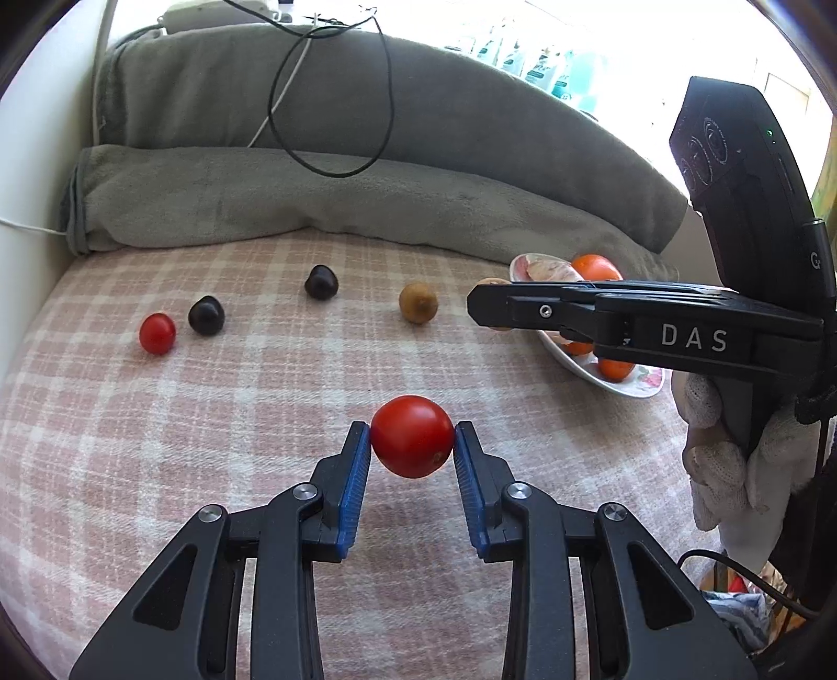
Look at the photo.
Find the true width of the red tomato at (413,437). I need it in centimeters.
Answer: 3.0 cm wide.
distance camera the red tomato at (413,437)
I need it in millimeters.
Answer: Estimated at 108 mm.
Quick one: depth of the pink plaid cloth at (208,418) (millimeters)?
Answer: Estimated at 139 mm.
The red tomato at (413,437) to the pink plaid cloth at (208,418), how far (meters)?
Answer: I'd say 0.110 m.
